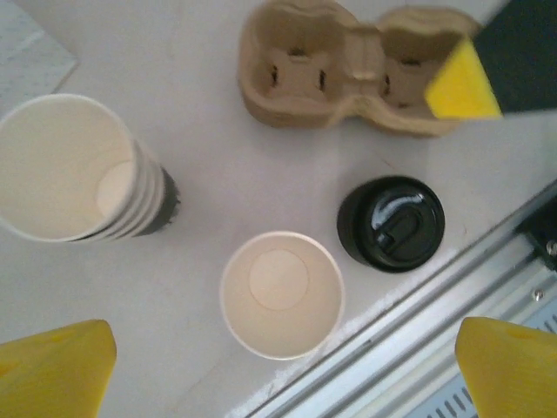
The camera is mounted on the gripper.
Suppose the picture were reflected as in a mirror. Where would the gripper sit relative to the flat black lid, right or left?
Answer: right
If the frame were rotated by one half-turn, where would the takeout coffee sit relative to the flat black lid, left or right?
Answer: right
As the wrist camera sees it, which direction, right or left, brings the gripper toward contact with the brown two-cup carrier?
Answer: right
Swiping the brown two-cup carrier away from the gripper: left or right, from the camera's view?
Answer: right
